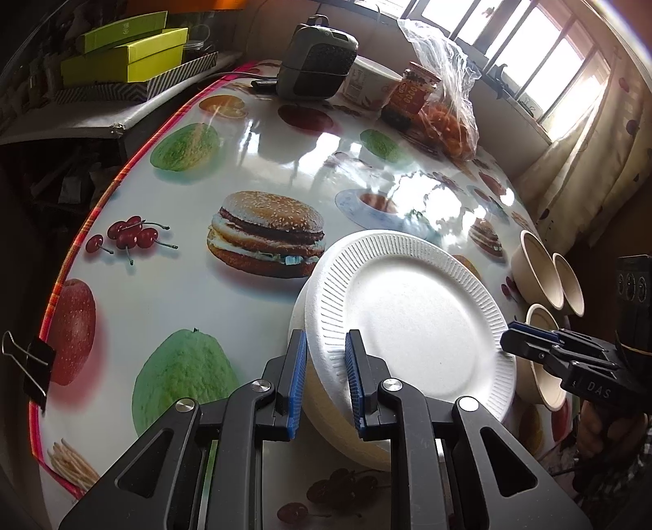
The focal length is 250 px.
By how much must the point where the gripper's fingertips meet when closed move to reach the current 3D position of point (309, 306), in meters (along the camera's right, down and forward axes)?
(-0.007, -0.017, 0.001)

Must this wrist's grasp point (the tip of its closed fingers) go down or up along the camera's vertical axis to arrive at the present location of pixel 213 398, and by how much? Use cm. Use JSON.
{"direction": "down", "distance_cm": 4.0}

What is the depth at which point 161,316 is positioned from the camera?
13.6 centimetres

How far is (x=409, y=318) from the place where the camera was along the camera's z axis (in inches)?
6.34

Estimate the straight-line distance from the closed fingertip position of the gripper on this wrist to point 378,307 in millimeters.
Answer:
47

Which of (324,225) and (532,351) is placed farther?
(324,225)

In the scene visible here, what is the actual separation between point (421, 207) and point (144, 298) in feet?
0.97

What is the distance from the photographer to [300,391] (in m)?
0.09

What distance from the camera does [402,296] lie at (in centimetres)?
17.0

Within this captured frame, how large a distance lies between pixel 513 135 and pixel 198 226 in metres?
0.92

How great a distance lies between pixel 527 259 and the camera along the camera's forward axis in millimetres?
242

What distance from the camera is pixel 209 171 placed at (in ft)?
0.67

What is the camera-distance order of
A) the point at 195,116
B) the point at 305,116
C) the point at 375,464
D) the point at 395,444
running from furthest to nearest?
the point at 305,116 > the point at 195,116 > the point at 375,464 > the point at 395,444

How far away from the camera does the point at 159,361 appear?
0.403 feet

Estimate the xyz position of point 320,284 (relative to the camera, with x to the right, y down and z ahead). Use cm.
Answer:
(-0.2, 0.6, 13.9)

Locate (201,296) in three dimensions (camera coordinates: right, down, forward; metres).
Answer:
(-0.081, 0.015, 0.153)

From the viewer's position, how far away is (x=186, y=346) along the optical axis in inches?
5.26

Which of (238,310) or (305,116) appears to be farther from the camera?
(305,116)

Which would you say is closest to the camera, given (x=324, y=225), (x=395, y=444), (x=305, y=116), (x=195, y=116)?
(x=395, y=444)

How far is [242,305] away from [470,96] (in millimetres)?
787

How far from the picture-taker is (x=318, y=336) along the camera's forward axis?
11.9 cm

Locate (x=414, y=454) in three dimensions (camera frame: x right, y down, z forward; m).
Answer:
(0.023, 0.046, 0.048)

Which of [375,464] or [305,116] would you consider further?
[305,116]

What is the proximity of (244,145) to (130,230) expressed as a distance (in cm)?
15.0

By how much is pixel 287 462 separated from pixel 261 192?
211 millimetres

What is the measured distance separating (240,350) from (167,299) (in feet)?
0.20

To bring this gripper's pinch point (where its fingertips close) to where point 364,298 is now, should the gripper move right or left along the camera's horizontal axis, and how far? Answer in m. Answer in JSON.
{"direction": "right", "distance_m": 0.026}
